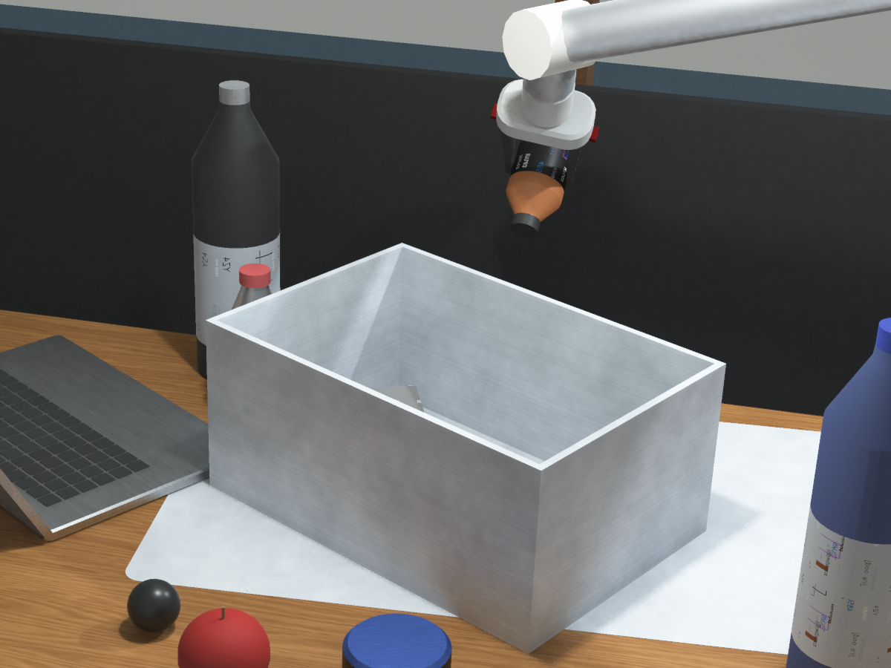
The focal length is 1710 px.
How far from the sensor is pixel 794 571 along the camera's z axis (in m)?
1.503

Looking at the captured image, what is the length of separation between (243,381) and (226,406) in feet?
0.133

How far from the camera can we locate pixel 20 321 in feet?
6.255

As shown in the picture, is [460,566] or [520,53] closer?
[460,566]

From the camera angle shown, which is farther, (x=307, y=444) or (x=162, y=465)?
(x=162, y=465)

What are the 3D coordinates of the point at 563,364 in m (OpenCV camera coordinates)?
(0.110, 0.029, 1.603)

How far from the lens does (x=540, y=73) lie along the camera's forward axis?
158.9 cm

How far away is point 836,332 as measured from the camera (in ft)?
6.470

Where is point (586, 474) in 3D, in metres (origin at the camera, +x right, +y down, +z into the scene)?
(0.112, 0.112, 1.360)

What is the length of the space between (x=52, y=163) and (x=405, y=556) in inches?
34.91

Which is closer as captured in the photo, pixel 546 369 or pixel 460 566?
pixel 460 566

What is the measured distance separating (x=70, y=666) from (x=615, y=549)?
45.4cm

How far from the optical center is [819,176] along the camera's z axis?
6.234ft

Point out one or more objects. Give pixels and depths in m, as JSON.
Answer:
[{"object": "ball", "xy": [154, 605], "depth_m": 1.363}]

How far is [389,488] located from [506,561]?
12.8 centimetres

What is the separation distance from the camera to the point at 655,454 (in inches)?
56.68

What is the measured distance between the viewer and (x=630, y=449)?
140.2cm

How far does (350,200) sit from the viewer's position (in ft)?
6.671
